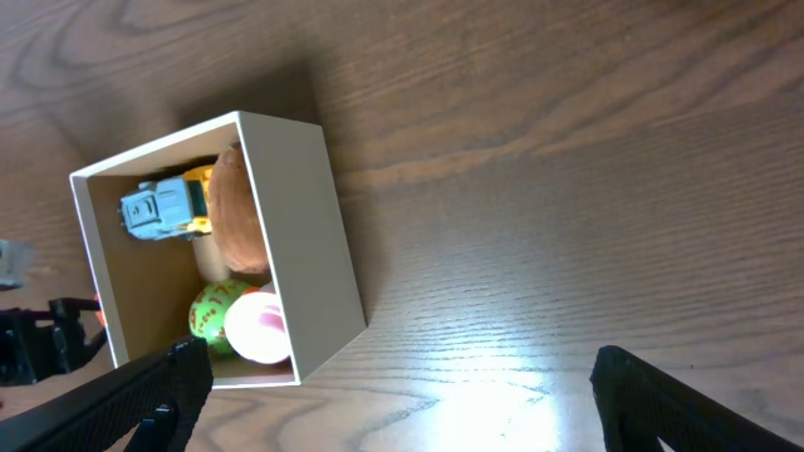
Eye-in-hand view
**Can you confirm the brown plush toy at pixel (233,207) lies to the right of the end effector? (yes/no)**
no

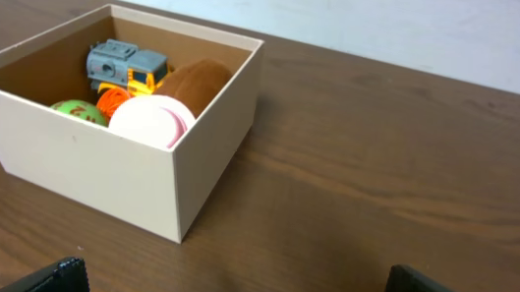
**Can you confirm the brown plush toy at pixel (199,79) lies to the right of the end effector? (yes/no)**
no

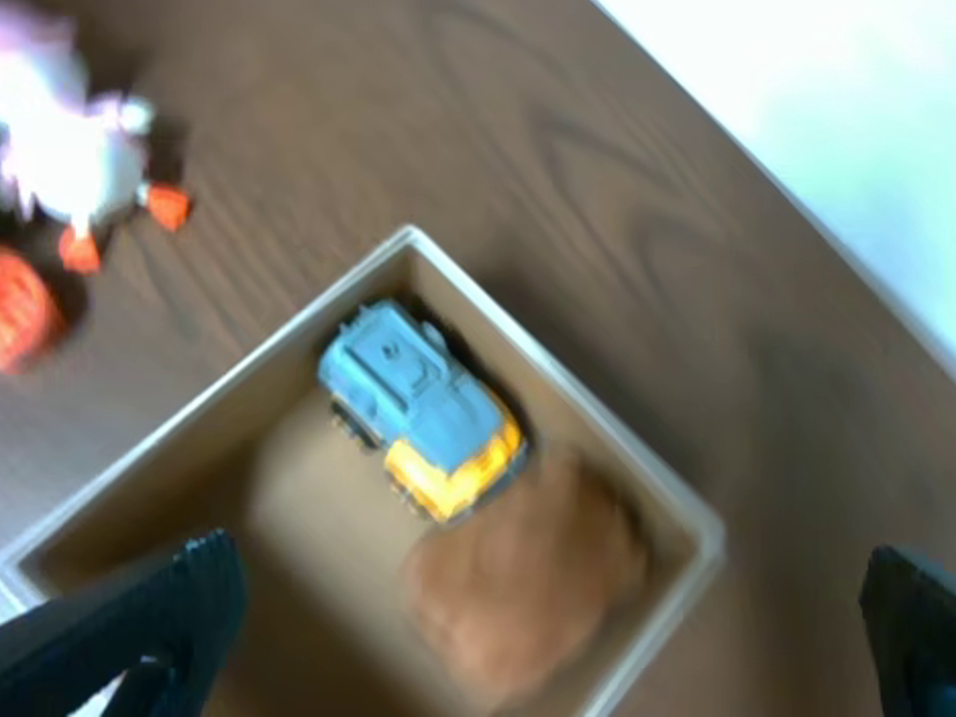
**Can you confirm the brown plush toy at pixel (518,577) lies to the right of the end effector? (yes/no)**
no

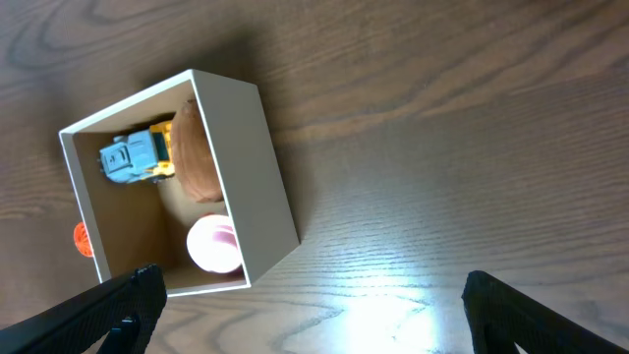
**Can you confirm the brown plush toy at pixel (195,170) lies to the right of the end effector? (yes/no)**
no

